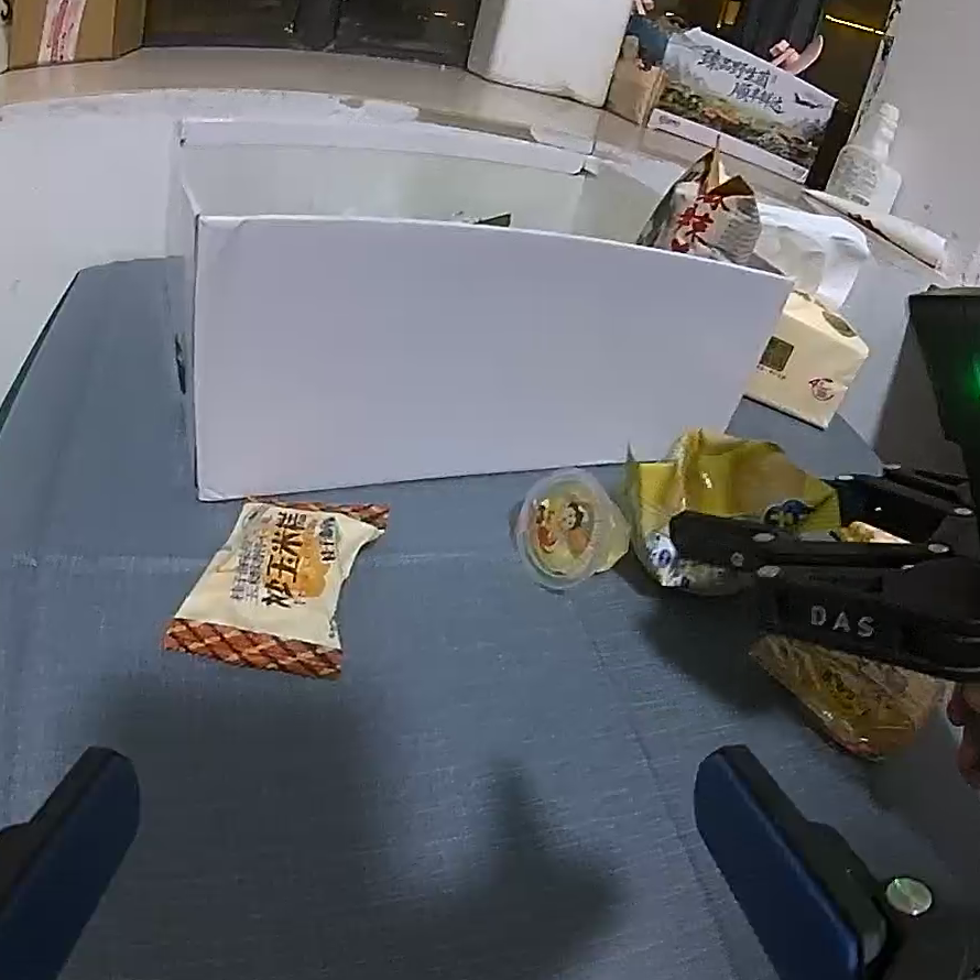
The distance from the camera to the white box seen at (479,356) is 0.26 m.
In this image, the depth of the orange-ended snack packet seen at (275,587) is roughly 0.22 m.
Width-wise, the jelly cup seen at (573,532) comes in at 0.04 m.
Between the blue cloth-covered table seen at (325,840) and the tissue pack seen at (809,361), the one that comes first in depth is the blue cloth-covered table.
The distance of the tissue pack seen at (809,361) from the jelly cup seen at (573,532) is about 0.29 m.
